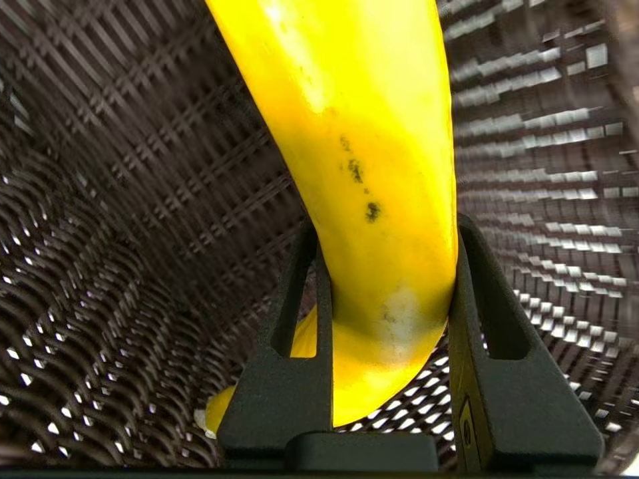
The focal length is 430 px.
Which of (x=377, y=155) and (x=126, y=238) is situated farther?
(x=126, y=238)

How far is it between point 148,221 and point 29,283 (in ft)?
0.201

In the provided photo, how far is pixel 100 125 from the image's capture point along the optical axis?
0.175 m

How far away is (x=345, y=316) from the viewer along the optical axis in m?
0.117

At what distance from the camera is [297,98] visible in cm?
8.0

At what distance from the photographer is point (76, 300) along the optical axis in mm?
145

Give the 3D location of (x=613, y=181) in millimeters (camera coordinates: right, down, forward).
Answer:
(104, -21, 146)

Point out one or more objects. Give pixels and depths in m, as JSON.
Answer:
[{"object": "banana", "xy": [369, 152], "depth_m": 0.084}]

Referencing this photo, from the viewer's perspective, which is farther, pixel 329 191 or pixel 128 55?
pixel 128 55

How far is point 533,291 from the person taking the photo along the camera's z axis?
21.2cm

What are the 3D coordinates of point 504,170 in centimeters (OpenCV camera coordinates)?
(8.1, -3.0, 18.5)

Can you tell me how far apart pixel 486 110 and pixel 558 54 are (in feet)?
0.129

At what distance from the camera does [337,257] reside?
0.105 meters

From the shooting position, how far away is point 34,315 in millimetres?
126

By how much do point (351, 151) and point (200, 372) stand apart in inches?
5.49

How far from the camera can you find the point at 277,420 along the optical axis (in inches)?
3.04

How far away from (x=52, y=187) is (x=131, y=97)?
0.148 feet

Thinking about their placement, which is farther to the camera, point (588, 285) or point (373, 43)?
point (588, 285)
